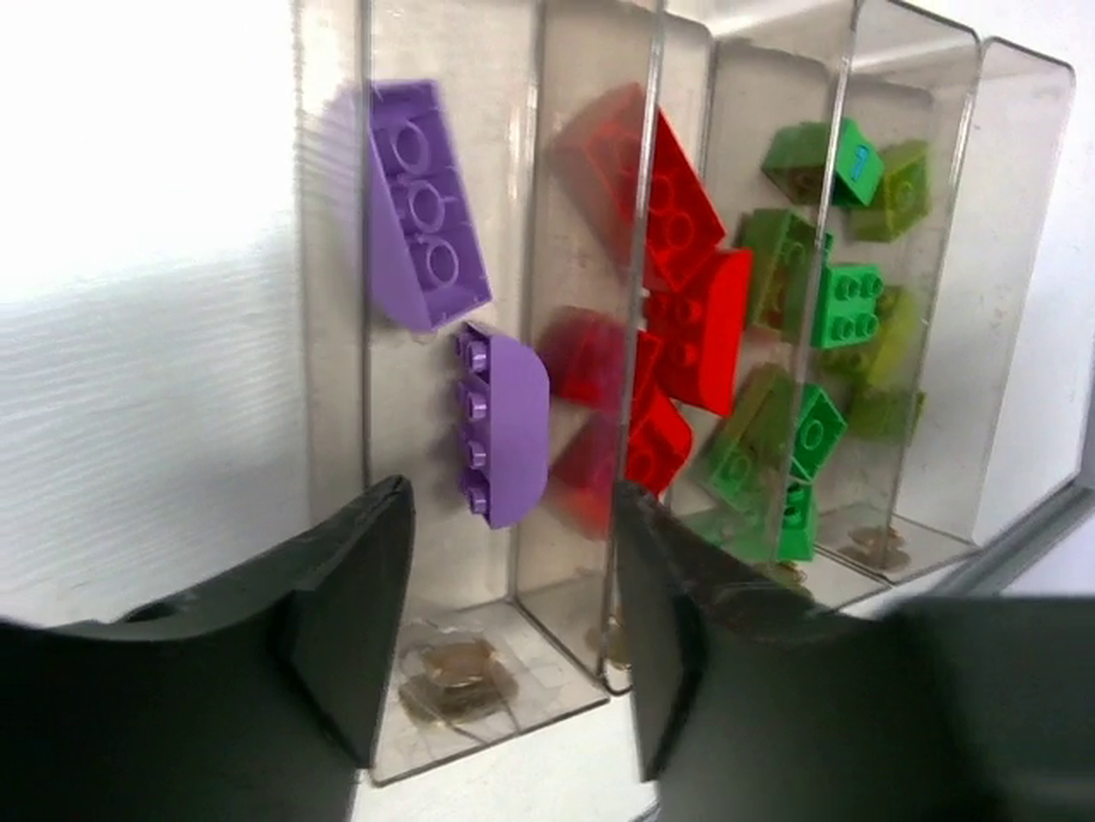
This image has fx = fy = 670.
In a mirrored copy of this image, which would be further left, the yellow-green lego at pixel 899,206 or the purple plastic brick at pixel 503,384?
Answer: The yellow-green lego.
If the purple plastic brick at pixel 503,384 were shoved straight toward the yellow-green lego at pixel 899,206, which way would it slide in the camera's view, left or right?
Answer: Right.
